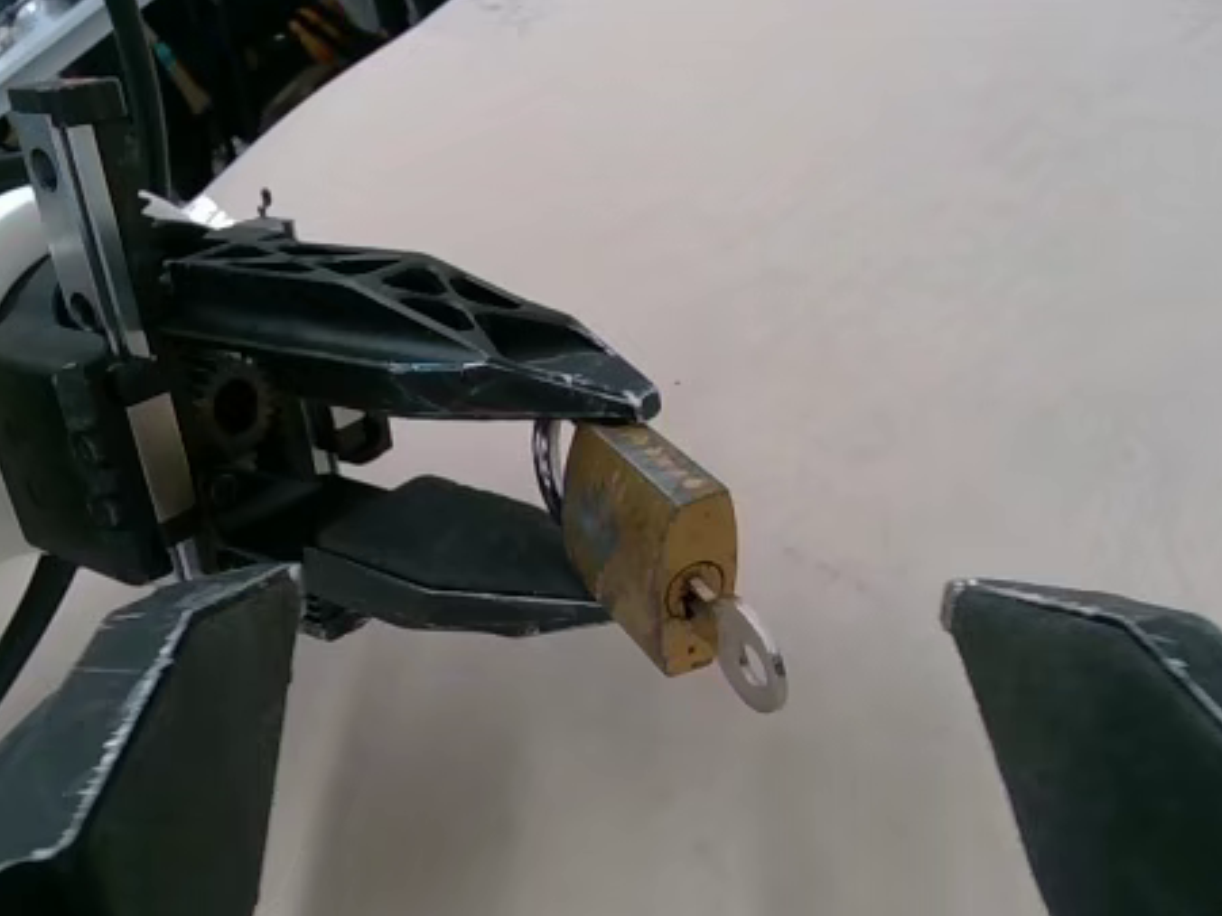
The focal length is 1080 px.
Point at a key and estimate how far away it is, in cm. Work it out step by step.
Pixel: (738, 646)
Opposite edges: (703, 578), (779, 709)
Size in pixels = √((779 − 703)² + (709 − 578)²) = 151 px
Real size ≈ 1.8 cm
Depth = focal length × real size ÷ size in pixels = 1080 × 1.8 ÷ 151 = 12.9 cm
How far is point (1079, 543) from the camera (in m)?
0.171
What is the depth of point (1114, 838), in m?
0.078
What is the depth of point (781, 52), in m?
0.332
